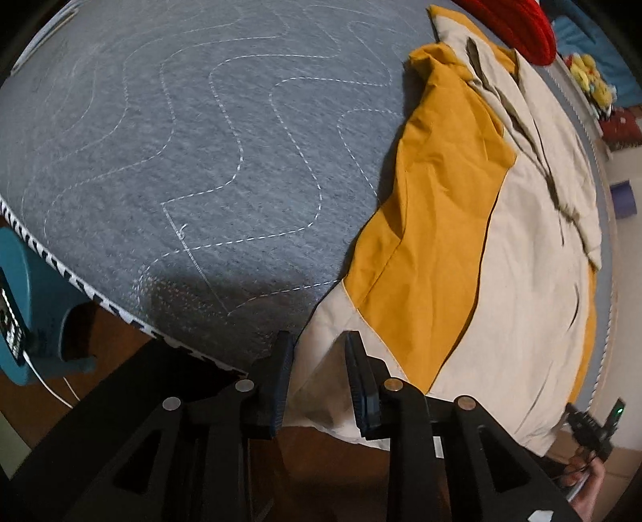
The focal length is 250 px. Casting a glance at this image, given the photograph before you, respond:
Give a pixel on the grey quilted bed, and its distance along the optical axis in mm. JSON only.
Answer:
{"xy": [181, 141], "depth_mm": 112}

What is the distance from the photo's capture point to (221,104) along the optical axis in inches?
4.66

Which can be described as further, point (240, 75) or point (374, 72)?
point (374, 72)

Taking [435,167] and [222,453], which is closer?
[222,453]

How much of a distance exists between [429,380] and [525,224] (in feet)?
0.51

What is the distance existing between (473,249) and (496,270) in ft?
0.10

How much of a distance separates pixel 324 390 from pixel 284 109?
6.42 inches

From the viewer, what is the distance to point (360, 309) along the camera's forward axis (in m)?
0.12

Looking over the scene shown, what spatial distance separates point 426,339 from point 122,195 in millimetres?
188

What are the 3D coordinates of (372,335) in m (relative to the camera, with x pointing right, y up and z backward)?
(0.028, -0.032, -0.122)

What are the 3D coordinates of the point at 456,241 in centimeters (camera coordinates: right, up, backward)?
(8.7, 2.0, -13.8)

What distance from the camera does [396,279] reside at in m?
0.12

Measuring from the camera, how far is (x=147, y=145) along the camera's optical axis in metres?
0.10

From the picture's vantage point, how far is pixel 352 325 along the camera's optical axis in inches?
4.85

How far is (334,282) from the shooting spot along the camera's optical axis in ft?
0.43

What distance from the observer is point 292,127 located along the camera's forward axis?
13.0cm

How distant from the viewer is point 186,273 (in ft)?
0.36

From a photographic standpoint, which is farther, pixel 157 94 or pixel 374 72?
pixel 374 72
